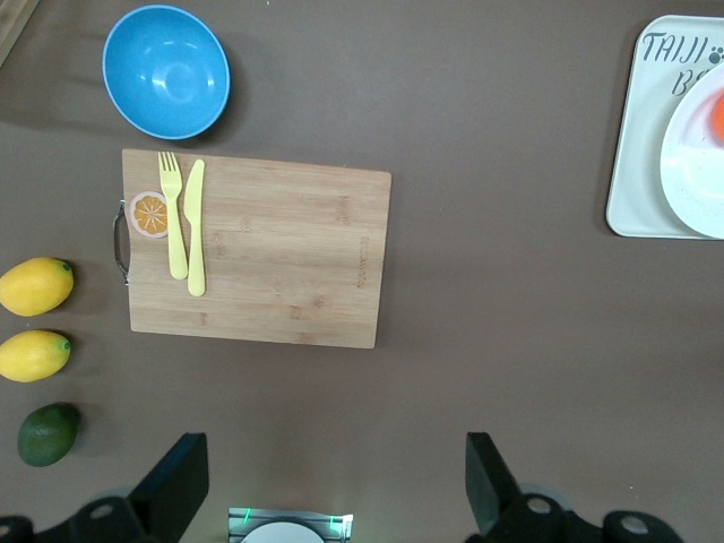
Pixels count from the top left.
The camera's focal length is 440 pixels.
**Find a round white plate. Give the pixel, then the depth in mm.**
<692, 170>, 572 millimetres

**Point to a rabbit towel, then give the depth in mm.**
I'd need a view that shows the rabbit towel, and this one doesn't.

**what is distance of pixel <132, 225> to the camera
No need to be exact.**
553 millimetres.

